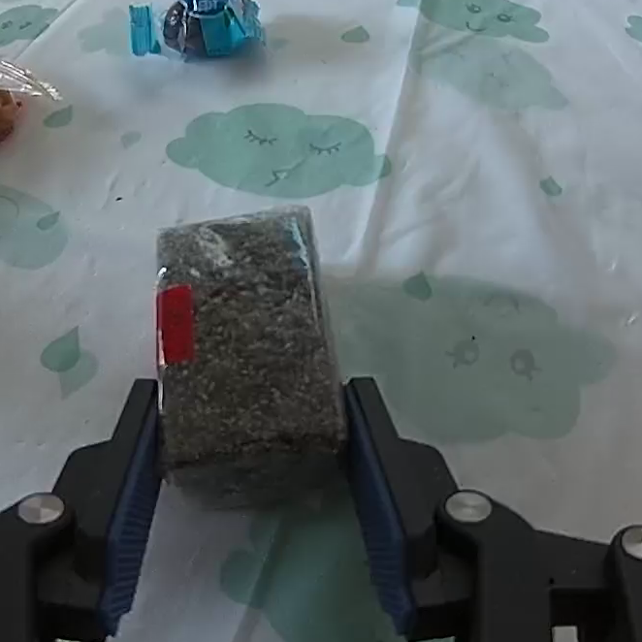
The vertical direction in the picture that takes the blue candy to the dark speckled block seen at (244, 355) is down.
To be in the horizontal centre of the wrist-camera image, the blue candy would need to be nudged to the right.
the dark speckled block seen at (244, 355) is the destination; in depth from the camera, the blue candy goes closer
